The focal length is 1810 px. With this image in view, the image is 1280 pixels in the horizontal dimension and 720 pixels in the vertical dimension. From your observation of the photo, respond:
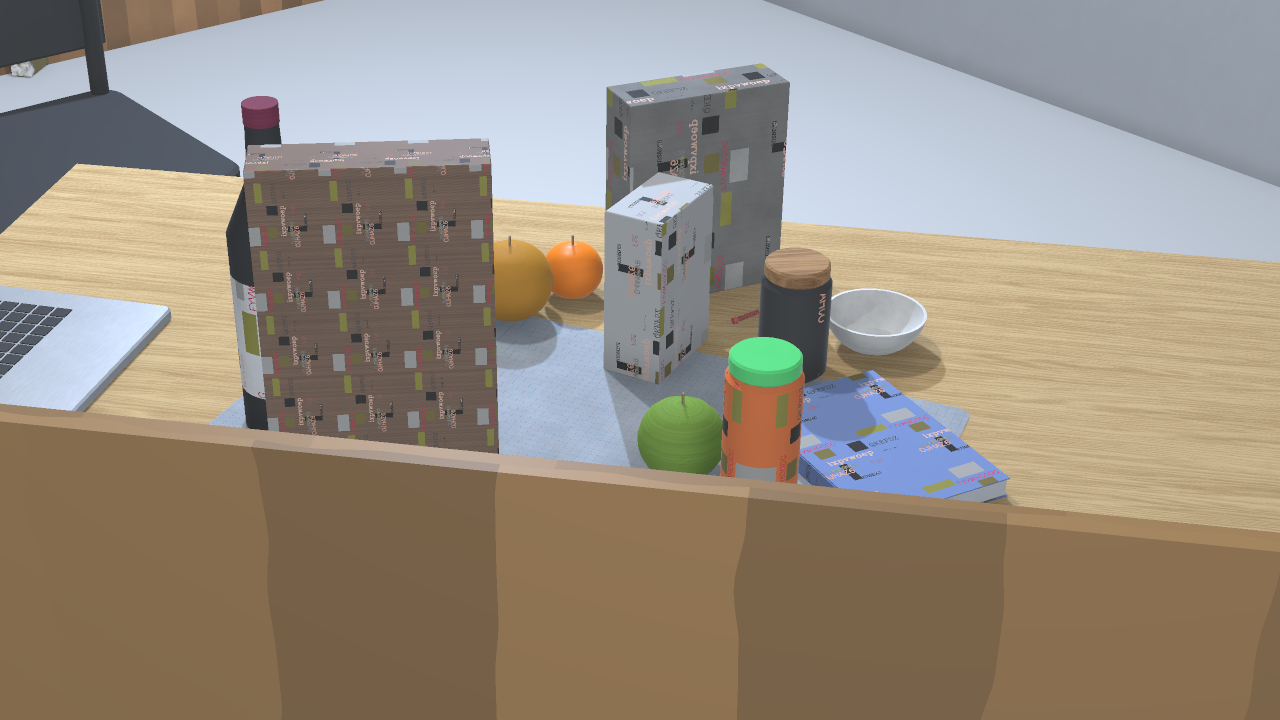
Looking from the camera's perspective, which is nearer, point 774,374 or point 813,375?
point 774,374

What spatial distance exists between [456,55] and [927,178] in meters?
1.224

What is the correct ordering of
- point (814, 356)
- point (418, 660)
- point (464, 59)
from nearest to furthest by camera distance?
point (418, 660)
point (814, 356)
point (464, 59)

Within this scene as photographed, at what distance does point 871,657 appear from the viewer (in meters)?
1.111

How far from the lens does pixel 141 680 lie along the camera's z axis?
121.7cm

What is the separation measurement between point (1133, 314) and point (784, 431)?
554mm

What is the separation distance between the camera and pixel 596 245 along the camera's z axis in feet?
6.391

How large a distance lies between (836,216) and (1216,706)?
250.0 cm

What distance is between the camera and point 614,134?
1763 millimetres

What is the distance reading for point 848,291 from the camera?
1786 mm

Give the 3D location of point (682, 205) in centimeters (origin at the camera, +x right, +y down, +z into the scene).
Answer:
(3.9, -14.0, 164.7)

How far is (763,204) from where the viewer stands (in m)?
1.831

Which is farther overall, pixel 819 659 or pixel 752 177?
pixel 752 177

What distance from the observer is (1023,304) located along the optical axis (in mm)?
1845

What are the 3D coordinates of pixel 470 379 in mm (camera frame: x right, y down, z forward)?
(-138, 16, 1475)

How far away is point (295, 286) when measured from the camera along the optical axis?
141.6 centimetres

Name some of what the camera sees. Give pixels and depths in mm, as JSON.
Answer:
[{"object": "box", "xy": [657, 276], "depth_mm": 1637}]

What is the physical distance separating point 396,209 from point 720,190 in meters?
0.490
